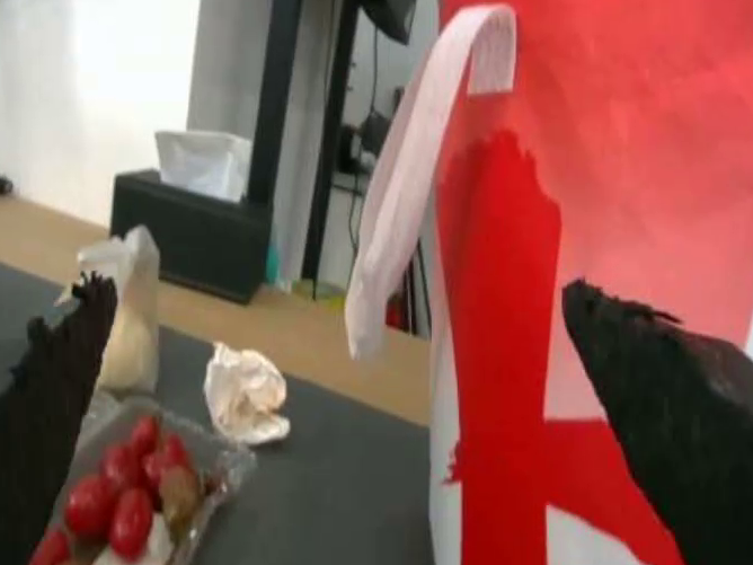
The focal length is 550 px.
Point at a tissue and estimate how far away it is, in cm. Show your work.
Location: (246, 383)
Edge pixels: (205, 396), (285, 389)
Span in the image = sqrt((285 - 205)^2 + (396 - 389)^2) = 80 px
Physical span: about 6.7 cm
Depth = focal length * physical span / span in the image = 550 * 6.7 / 80 = 46.1 cm
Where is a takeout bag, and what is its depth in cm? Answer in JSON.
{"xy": [618, 118], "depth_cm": 16.2}
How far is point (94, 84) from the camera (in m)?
0.913
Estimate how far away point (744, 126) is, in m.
0.139
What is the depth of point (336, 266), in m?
1.955
